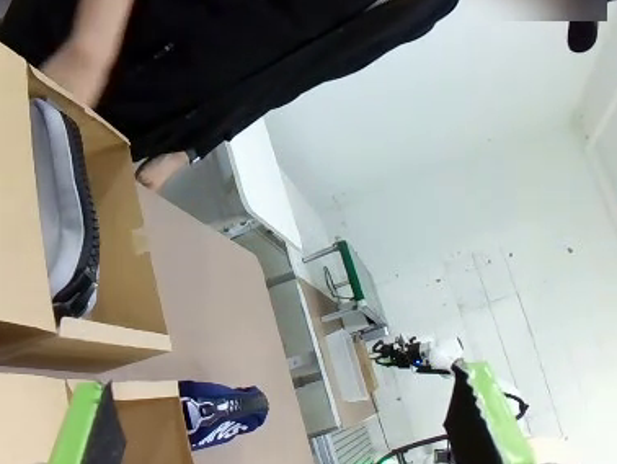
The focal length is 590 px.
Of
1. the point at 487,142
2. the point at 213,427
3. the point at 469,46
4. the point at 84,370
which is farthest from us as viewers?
the point at 487,142

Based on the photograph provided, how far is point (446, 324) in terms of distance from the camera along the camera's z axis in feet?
11.734

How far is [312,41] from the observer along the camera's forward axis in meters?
0.780

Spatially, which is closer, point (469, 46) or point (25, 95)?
point (25, 95)

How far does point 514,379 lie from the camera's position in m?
3.326

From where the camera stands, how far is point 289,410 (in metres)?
1.145

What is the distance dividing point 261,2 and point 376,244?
3.231m

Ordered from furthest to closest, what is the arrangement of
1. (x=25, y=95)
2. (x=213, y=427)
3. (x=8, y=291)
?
(x=213, y=427), (x=25, y=95), (x=8, y=291)

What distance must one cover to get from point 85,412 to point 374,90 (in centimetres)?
320.4

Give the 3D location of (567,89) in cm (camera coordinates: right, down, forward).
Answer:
(167.6, -90.9, 350.6)

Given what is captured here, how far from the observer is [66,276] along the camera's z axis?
42.3 centimetres

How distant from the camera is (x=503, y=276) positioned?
357.9 cm

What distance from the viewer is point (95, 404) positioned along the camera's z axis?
118 mm

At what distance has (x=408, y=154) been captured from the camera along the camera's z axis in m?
3.762

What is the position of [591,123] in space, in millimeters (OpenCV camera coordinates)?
(1912, -721, 3642)

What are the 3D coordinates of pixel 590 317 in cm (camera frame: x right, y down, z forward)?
(172.6, 51.5, 332.7)

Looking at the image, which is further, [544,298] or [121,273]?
[544,298]

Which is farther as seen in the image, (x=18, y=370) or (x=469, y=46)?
(x=469, y=46)

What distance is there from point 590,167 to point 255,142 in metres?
2.807

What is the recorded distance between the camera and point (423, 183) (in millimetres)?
3942

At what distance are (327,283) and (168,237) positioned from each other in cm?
179.6

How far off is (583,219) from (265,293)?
2.977m

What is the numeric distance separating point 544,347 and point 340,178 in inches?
65.59
